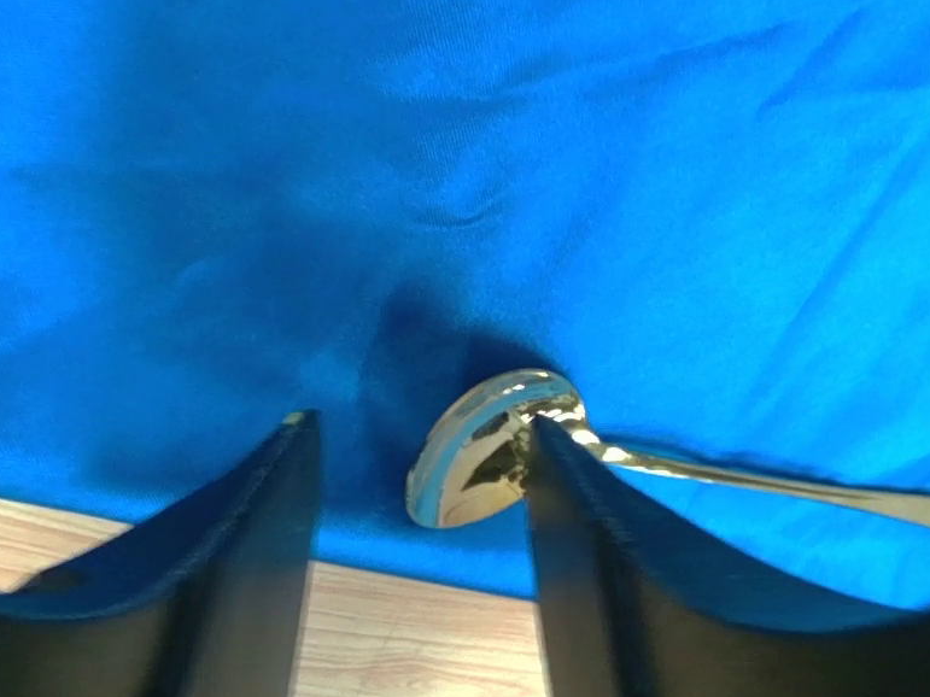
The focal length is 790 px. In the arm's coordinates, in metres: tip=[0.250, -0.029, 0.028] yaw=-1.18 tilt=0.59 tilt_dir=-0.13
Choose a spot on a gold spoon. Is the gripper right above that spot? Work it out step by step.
Gold spoon: at (467, 474)
Going straight down, the gripper lands at: (391, 384)
Error right in the image ≈ 0.013 m
Error up in the image ≈ -0.016 m
Image right, in the arm's axes = (cos(yaw), sin(yaw)) = (cos(-1.18), sin(-1.18)) = (0.381, -0.925)
Image up, in the arm's axes = (-sin(yaw), cos(yaw)) = (0.925, 0.381)
Move = error right × image right + error up × image up = 0.013 × (0.381, -0.925) + (-0.016) × (0.925, 0.381) = (-0.010, -0.018) m
New position = tip + move = (0.250, -0.029) + (-0.010, -0.018) = (0.240, -0.047) m
Distance to move = √((-0.010)² + (-0.018)²) = 0.021 m
Lined up (within 0.02 m)? 0.021 ≥ 0.02, so no
